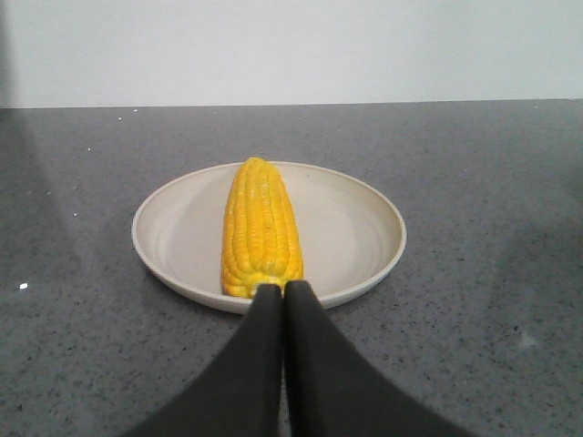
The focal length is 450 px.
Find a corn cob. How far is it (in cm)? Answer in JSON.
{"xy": [261, 250], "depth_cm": 25.7}
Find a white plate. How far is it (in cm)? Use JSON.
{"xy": [352, 234], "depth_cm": 35.2}
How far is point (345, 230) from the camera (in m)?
0.357
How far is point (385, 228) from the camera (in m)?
0.340
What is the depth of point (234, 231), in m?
0.281
